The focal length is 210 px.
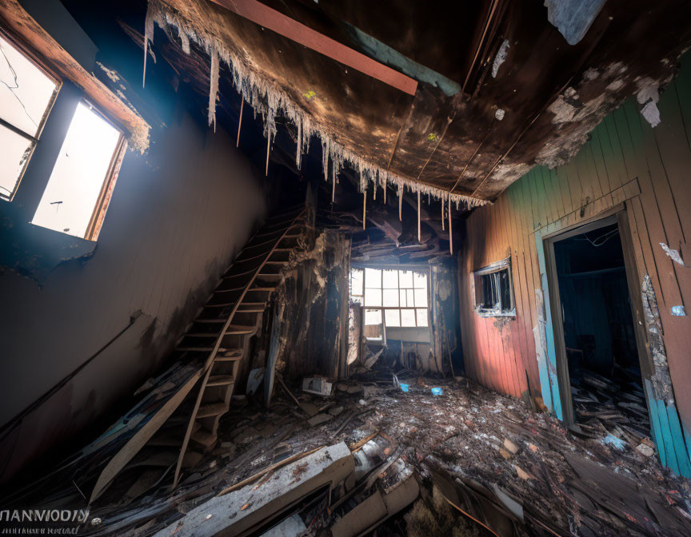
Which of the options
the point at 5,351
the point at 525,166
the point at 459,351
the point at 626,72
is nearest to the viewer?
the point at 5,351

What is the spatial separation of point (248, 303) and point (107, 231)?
163 cm

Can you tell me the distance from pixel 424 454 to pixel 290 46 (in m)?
4.13

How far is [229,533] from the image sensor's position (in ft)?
4.28

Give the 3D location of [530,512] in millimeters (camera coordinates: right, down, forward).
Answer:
(1425, 1880, 1645)

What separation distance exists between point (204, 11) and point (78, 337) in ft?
9.53

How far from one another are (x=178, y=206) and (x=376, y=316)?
4.80 meters

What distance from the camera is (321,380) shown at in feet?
12.7

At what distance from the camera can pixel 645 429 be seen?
263 centimetres

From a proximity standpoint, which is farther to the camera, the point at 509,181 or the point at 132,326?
the point at 509,181

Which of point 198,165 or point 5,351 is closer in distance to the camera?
point 5,351

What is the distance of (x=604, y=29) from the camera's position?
1578mm

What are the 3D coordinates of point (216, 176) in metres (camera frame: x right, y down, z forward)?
(-2.13, -1.53, 3.53)

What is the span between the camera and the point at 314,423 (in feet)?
9.55

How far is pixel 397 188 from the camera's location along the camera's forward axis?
3799 millimetres

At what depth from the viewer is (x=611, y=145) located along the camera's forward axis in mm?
2289

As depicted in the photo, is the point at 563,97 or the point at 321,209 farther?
the point at 321,209

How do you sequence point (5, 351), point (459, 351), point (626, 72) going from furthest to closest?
point (459, 351) > point (626, 72) > point (5, 351)

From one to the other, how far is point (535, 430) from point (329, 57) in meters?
4.78

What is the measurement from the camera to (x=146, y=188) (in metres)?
2.43

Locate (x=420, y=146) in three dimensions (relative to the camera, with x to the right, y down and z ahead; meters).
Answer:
(0.95, -1.54, 2.71)

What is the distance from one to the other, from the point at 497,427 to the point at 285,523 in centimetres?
290

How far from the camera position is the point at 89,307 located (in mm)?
1961
